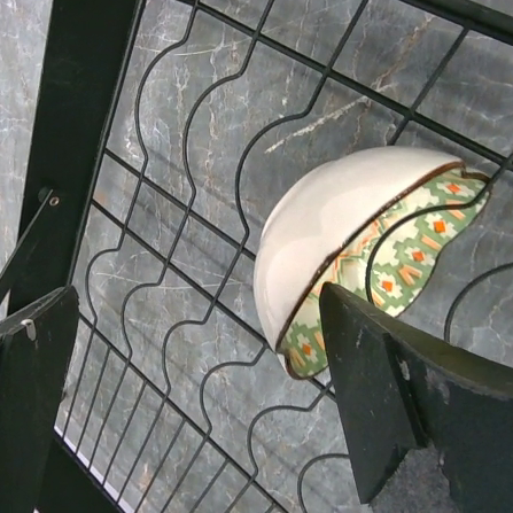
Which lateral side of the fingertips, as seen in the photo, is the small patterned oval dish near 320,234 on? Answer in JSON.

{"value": "right"}

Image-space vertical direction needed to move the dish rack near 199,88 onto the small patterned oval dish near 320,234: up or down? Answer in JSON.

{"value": "down"}

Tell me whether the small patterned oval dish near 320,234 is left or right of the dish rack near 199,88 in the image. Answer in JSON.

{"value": "right"}

